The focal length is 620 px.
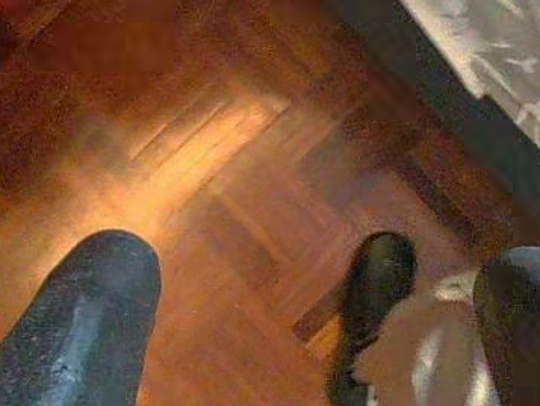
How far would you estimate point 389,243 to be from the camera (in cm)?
63.8

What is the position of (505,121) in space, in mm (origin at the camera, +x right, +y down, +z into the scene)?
(192, -65, 502)

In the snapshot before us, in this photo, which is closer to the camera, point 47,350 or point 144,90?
point 47,350

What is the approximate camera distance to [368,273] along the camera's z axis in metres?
0.632

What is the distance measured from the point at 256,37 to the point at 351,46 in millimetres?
102

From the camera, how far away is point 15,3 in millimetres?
619

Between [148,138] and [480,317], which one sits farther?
[148,138]

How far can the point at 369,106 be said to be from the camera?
657 mm

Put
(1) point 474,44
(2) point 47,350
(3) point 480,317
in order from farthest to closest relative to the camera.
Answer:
1. (1) point 474,44
2. (3) point 480,317
3. (2) point 47,350

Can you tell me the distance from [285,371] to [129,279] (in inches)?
22.77

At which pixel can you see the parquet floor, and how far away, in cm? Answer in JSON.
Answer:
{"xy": [194, 164], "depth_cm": 65.0}

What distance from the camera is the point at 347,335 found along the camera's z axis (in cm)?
63.5

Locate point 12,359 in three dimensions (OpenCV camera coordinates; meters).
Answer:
(-0.028, 0.017, 0.064)

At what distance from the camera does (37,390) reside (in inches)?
2.39

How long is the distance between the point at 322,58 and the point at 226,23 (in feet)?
0.360

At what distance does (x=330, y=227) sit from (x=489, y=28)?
0.946 feet

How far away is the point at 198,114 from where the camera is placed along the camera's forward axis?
0.654 meters

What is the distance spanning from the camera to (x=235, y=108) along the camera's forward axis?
65.5 cm
